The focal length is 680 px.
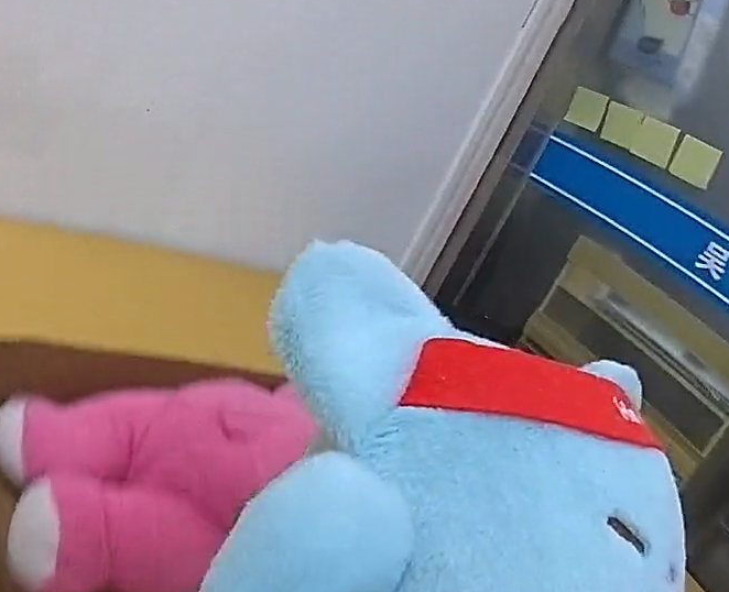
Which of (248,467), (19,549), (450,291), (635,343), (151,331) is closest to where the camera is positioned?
(19,549)

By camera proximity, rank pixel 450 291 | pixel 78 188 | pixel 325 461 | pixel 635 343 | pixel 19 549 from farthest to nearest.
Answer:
pixel 450 291
pixel 635 343
pixel 78 188
pixel 19 549
pixel 325 461

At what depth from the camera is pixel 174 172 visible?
912 mm

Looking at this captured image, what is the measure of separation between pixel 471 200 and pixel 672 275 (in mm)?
386

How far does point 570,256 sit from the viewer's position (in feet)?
3.728

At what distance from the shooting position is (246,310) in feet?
2.862

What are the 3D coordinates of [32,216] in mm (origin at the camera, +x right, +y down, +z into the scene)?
(-429, -122, 822)

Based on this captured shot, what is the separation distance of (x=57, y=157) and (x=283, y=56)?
336 millimetres

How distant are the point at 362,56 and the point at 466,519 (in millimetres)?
968

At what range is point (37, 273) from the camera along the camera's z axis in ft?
2.247

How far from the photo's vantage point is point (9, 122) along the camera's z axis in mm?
747

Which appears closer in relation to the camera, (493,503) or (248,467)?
(493,503)

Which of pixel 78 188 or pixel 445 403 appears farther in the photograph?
pixel 78 188

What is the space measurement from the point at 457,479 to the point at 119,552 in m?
0.276

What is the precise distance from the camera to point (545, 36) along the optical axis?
44.34 inches

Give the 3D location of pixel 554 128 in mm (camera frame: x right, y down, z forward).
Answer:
(349, -317, 1194)

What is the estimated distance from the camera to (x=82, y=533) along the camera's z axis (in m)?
0.310

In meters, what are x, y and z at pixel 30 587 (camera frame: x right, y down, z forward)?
(-0.170, 0.144, 0.294)

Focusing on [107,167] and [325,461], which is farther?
[107,167]

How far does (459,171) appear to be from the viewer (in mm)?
1194

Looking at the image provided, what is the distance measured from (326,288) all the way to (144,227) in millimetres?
845

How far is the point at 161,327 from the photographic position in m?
0.705

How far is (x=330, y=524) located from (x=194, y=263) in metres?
0.888
